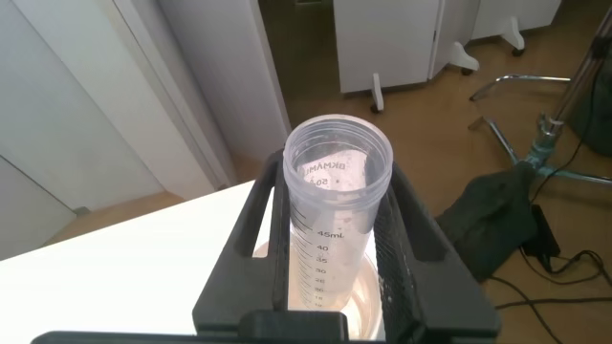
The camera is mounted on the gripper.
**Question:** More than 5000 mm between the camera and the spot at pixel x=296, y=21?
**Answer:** No

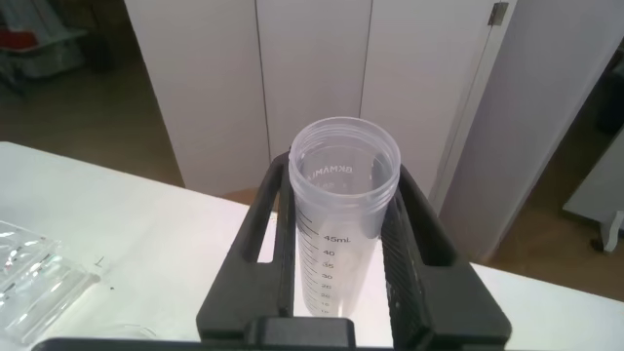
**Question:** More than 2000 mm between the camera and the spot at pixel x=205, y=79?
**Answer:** No

